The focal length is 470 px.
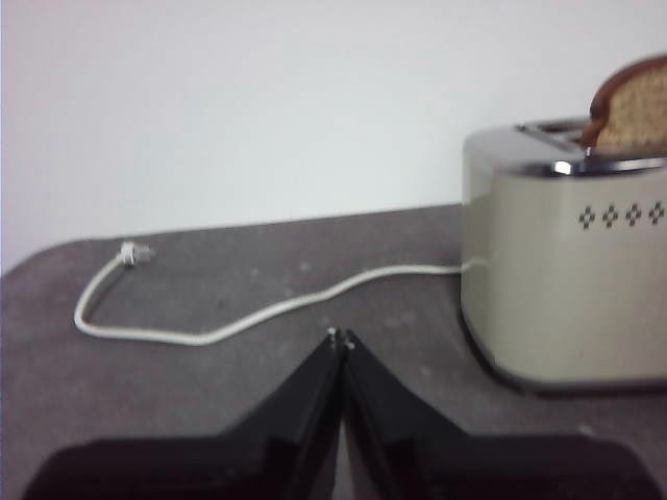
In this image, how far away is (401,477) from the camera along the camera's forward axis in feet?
0.209

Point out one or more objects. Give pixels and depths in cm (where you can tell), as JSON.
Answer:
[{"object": "table", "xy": [210, 293], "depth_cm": 55.3}, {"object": "white power cord", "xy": [262, 310]}, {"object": "toaster", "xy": [568, 266], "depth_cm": 29.5}]

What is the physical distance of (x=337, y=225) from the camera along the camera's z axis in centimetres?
72.3

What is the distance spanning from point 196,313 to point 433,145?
448 mm

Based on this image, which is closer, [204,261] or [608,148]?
[608,148]

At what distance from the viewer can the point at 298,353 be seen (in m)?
0.427

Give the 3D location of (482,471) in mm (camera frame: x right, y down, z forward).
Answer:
(16, 25, 53)

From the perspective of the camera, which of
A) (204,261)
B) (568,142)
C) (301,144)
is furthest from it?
(301,144)

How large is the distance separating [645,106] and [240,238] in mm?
548

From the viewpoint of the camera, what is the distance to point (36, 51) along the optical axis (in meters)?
0.645

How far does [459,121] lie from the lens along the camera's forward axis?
0.737m

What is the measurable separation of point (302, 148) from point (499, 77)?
31.6cm

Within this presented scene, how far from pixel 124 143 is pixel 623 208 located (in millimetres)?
659

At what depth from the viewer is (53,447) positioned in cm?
34.4

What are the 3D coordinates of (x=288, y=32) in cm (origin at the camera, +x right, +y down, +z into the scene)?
(-7.4, -30.5, 66.5)

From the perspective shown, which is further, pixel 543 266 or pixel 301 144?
pixel 301 144

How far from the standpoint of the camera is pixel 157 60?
0.664 metres

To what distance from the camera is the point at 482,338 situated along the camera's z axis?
374 mm
